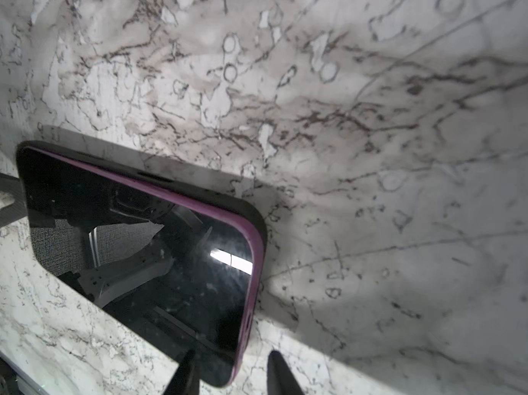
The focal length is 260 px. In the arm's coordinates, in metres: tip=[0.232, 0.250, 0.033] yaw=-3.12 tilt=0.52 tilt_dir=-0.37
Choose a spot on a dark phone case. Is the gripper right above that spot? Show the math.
Dark phone case: at (255, 236)
Where the gripper would land: (239, 353)
Gap right in the picture ≈ 0.005 m
Gap up in the picture ≈ 0.046 m
Picture right, in the arm's axes = (cos(yaw), sin(yaw)) = (cos(-3.12), sin(-3.12)) = (-1.000, -0.022)
Picture up, in the arm's axes = (-sin(yaw), cos(yaw)) = (0.022, -1.000)
Move = gap right × picture right + gap up × picture up = 0.005 × (-1.000, -0.022) + 0.046 × (0.022, -1.000) = (-0.004, -0.046) m
New position = tip + move = (0.232, 0.250) + (-0.004, -0.046) = (0.228, 0.204) m
Distance to move = √((-0.004)² + (-0.046)²) = 0.046 m
Lined up (within 0.02 m)? 0.046 ≥ 0.02, so no
